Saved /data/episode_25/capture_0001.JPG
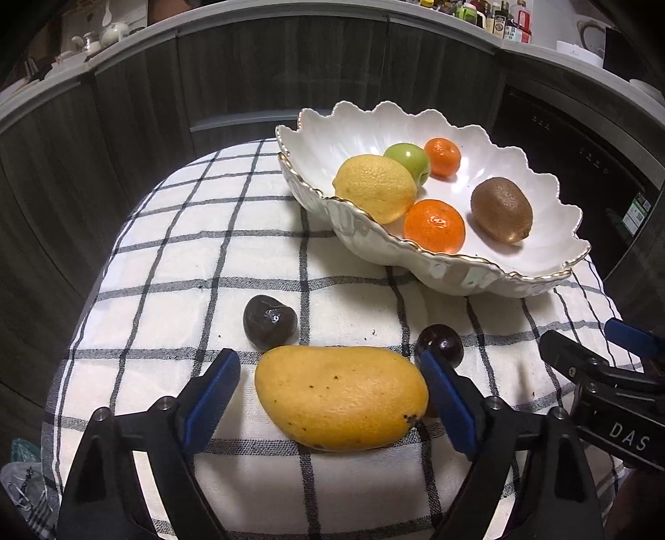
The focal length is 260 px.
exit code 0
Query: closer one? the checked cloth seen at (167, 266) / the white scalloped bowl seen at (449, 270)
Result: the white scalloped bowl
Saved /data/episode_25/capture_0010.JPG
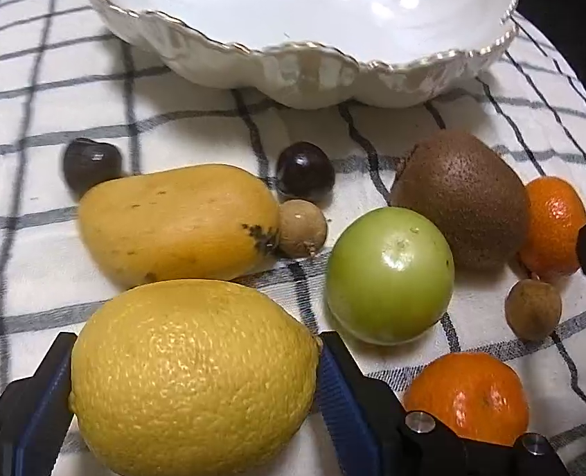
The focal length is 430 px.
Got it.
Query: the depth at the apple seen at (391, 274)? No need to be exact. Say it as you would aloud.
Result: five inches
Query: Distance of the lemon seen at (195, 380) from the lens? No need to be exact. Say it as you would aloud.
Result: three inches
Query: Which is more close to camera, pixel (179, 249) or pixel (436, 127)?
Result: pixel (179, 249)
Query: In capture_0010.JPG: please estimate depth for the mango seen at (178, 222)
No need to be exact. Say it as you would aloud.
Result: six inches
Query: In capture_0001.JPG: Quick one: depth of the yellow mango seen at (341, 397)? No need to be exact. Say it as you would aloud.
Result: four inches
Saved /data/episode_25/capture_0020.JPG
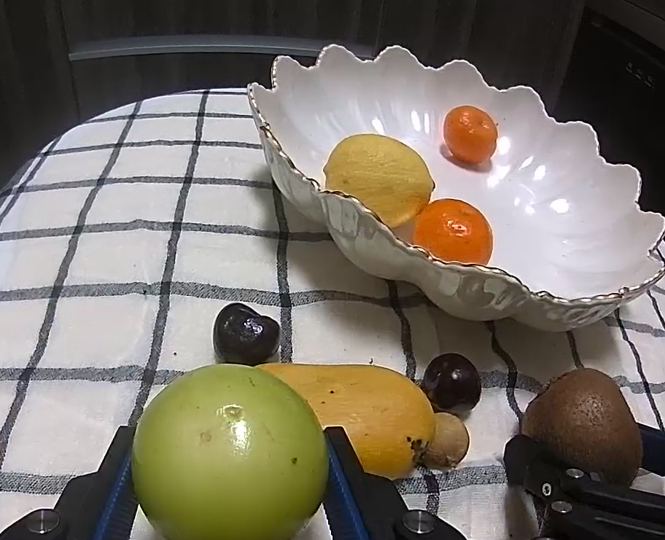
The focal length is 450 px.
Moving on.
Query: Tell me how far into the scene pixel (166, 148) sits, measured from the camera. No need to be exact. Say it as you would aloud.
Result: thirteen inches
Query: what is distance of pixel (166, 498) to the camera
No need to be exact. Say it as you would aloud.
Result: three inches
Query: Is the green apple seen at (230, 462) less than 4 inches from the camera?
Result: yes
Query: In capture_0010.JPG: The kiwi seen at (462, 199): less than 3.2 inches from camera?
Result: no
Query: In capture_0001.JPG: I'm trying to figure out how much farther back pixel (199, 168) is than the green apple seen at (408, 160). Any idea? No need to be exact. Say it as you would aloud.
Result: three inches
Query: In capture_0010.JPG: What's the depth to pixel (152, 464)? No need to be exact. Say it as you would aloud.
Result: three inches
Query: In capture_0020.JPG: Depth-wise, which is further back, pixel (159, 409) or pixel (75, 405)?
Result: pixel (75, 405)
